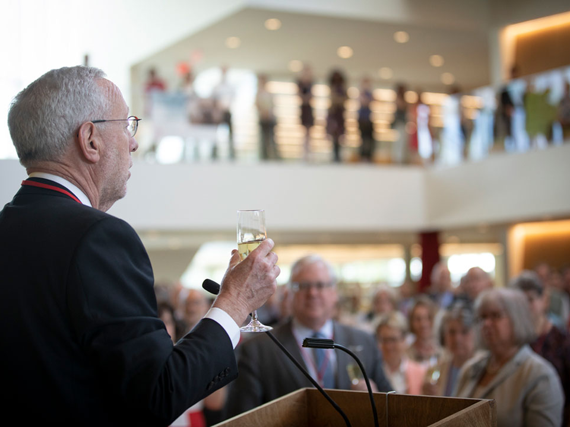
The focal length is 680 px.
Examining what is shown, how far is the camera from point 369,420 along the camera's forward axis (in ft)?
5.46

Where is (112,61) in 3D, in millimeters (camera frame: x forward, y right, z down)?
(12096, -3089, -2717)

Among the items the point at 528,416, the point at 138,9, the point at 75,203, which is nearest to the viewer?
the point at 75,203

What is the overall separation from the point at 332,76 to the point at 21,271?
1038cm

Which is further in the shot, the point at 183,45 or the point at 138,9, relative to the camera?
the point at 183,45

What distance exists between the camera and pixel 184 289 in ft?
29.1

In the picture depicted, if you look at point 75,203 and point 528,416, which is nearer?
point 75,203

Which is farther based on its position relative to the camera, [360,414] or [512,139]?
[512,139]

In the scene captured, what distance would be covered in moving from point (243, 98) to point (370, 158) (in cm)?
246

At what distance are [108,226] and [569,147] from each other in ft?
31.3

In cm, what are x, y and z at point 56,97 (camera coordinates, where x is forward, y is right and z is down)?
(149, -50, -26)

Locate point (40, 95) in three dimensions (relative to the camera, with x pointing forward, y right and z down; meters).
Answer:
(1.50, -0.54, -0.26)

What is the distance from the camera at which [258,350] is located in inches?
123

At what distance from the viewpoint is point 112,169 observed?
1.54m

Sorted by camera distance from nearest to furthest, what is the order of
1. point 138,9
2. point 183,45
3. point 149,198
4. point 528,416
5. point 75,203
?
point 75,203 < point 528,416 < point 149,198 < point 138,9 < point 183,45

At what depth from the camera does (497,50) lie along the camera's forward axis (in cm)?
1359

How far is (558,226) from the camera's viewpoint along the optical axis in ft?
38.6

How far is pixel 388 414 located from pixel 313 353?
1.49 meters

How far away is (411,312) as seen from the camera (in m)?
5.29

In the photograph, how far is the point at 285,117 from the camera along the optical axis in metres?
11.4

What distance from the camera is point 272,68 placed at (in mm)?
15755

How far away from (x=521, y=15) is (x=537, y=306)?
33.8 ft

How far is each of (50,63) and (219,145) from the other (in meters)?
2.73
